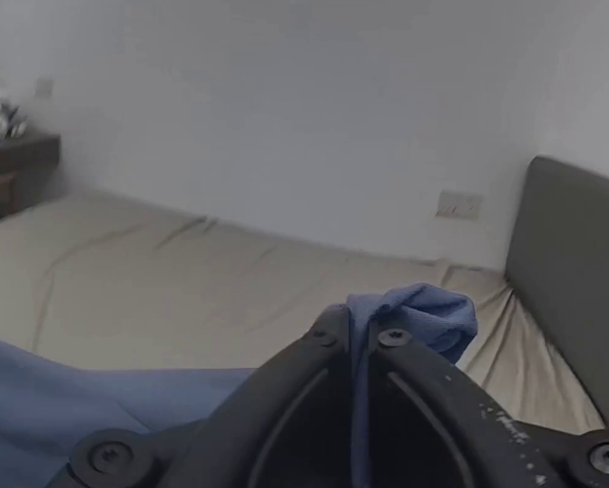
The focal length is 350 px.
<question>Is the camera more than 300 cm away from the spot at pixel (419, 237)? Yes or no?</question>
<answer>No</answer>
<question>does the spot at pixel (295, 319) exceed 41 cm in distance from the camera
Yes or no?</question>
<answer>Yes</answer>
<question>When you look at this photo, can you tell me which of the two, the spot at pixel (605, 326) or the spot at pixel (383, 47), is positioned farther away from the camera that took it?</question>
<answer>spot at pixel (383, 47)</answer>
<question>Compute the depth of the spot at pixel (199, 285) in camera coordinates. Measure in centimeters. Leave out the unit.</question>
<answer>105.6</answer>
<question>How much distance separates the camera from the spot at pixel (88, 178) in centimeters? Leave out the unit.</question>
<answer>160.2</answer>
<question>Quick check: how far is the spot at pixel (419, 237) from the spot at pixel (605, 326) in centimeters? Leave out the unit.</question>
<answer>82.5</answer>
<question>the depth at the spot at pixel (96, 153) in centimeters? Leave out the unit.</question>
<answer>153.8</answer>
